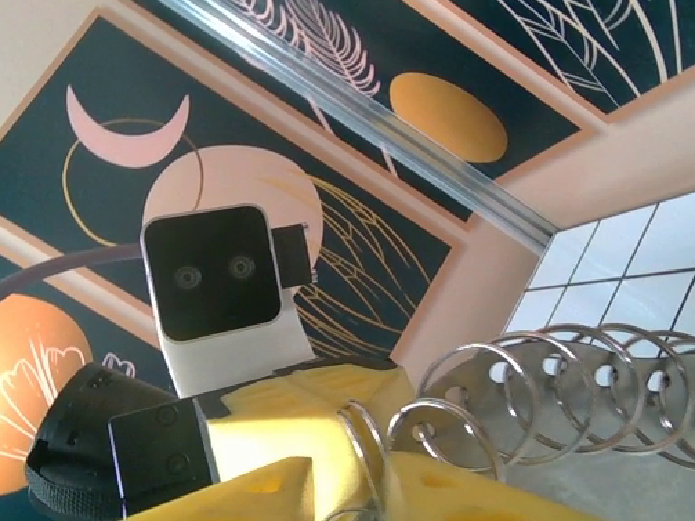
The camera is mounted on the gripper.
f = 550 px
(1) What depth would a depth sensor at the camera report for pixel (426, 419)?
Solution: 0.115 metres
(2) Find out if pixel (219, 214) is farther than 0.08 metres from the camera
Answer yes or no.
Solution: Yes
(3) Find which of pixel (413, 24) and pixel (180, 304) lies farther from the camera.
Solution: Pixel (413, 24)
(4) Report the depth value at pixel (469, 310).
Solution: 0.827 metres
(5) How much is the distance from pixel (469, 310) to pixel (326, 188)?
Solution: 0.281 metres
